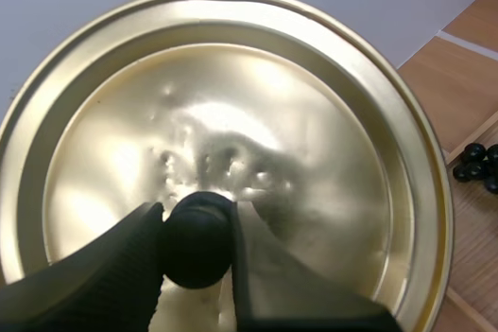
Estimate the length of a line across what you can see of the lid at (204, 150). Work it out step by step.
Physical span ≈ 16.6 cm
Opposite edges: (4, 121), (446, 186)
Span in the image = √((446 − 4)² + (186 − 121)²) = 447 px
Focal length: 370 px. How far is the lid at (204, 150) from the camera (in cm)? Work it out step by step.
Depth = focal length × physical span / span in the image = 370 × 16.6 / 447 = 13.7 cm
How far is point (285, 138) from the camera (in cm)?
14.3
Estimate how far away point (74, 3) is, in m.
0.27
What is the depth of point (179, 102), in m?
0.15
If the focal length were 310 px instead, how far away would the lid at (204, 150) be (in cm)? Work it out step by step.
Depth = focal length × physical span / span in the image = 310 × 16.6 / 447 = 11.5 cm
